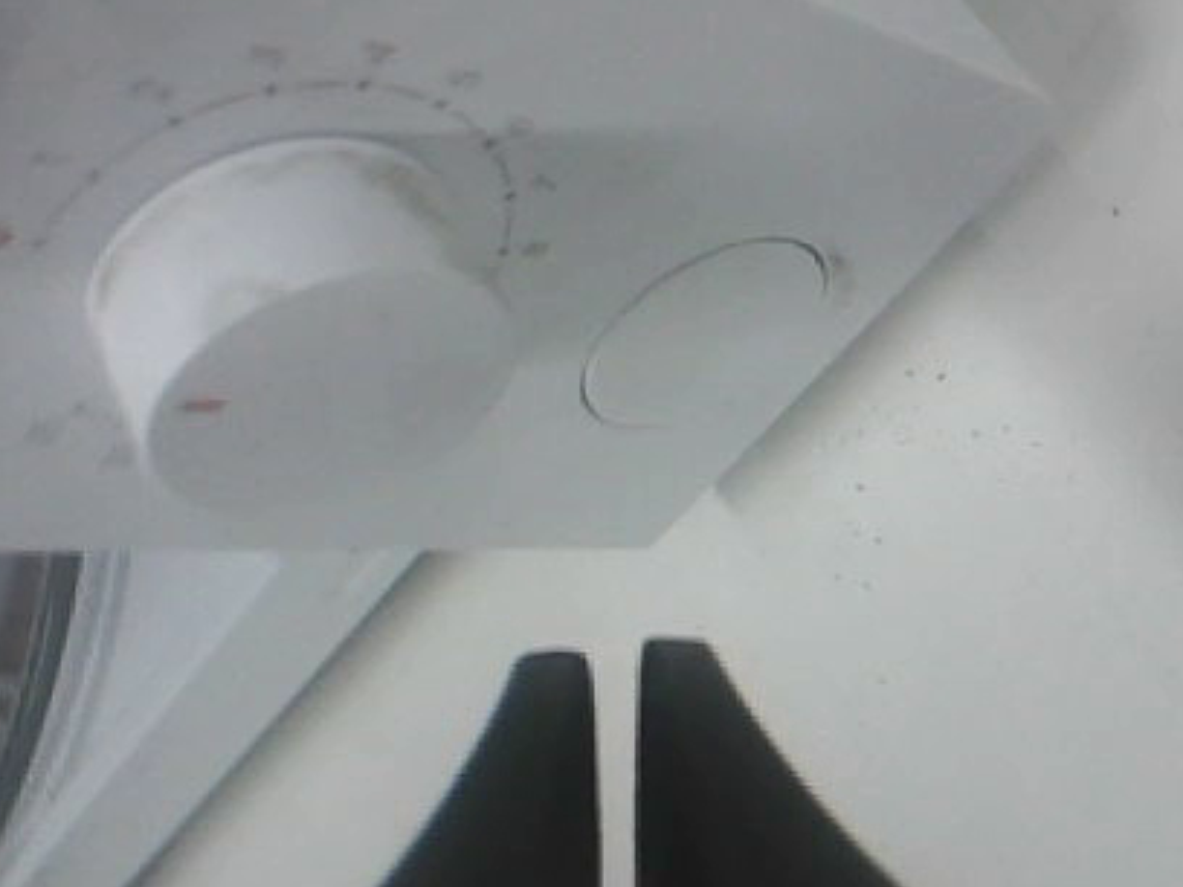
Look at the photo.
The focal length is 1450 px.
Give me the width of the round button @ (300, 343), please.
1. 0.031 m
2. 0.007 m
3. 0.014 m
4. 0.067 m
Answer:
1.
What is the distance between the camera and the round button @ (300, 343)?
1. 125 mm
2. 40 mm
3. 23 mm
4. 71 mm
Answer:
1.
